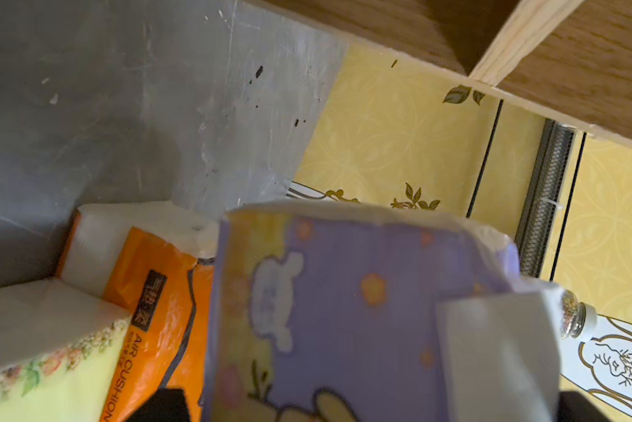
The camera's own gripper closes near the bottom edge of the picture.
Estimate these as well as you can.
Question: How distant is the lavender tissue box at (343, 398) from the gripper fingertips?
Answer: 2.1 centimetres.

